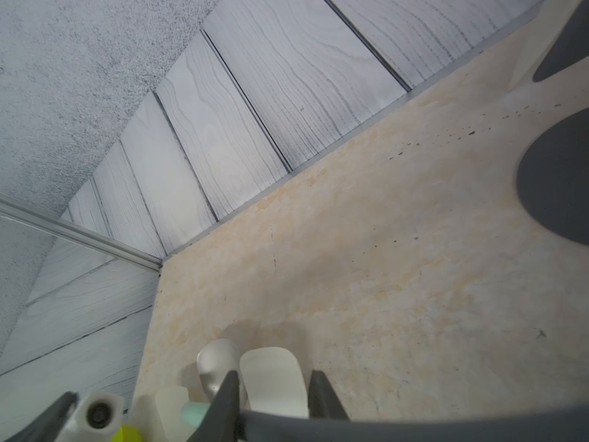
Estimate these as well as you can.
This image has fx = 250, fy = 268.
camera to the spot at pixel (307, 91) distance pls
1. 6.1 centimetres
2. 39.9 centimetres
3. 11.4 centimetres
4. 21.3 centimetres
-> 2. 39.9 centimetres
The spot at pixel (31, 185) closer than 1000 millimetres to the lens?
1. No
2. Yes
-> 2. Yes
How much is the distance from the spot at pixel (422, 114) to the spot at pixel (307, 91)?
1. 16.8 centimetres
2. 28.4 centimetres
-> 1. 16.8 centimetres
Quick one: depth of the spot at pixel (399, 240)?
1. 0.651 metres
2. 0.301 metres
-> 2. 0.301 metres
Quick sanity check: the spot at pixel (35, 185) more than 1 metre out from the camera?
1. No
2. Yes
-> 1. No
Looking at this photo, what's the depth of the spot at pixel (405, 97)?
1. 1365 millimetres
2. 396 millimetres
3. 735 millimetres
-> 2. 396 millimetres
